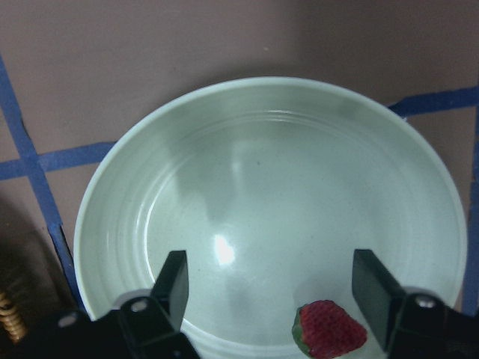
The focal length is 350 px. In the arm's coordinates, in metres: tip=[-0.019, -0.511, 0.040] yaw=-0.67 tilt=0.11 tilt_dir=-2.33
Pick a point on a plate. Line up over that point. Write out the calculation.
Plate: pixel (266, 176)
Spot straight below the gripper: (268, 228)
Offset right in the picture ≈ -0.001 m
Offset up in the picture ≈ 0.031 m
Picture right, in the arm's axes = (cos(yaw), sin(yaw)) = (cos(-0.67), sin(-0.67)) = (0.784, -0.621)
Picture up, in the arm's axes = (-sin(yaw), cos(yaw)) = (0.621, 0.784)
Move = offset right × picture right + offset up × picture up = -0.001 × (0.784, -0.621) + 0.031 × (0.621, 0.784) = (0.018, 0.025) m
New position = tip + move = (-0.019, -0.511) + (0.018, 0.025) = (-0.001, -0.486) m
Distance to move = √(0.018² + 0.025²) = 0.031 m
Already lined up (within 0.02 m)? 0.031 ≥ 0.02, so no
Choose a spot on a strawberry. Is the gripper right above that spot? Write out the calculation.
Strawberry: pixel (326, 333)
Spot straight below the gripper: (268, 228)
Offset right in the picture ≈ 0.031 m
Offset up in the picture ≈ -0.053 m
Picture right, in the arm's axes = (cos(yaw), sin(yaw)) = (cos(-0.67), sin(-0.67)) = (0.784, -0.621)
Picture up, in the arm's axes = (-sin(yaw), cos(yaw)) = (0.621, 0.784)
Move = offset right × picture right + offset up × picture up = 0.031 × (0.784, -0.621) + (-0.053) × (0.621, 0.784) = (-0.009, -0.061) m
New position = tip + move = (-0.019, -0.511) + (-0.009, -0.061) = (-0.028, -0.572) m
Distance to move = √((-0.009)² + (-0.061)²) = 0.062 m
Lined up (within 0.02 m)? 0.062 ≥ 0.02, so no
